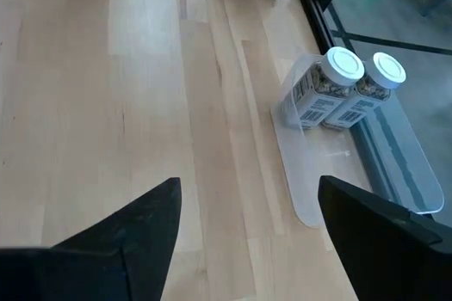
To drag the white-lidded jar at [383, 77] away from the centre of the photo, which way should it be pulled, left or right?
Right
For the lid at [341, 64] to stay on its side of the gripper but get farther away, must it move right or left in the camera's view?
Right
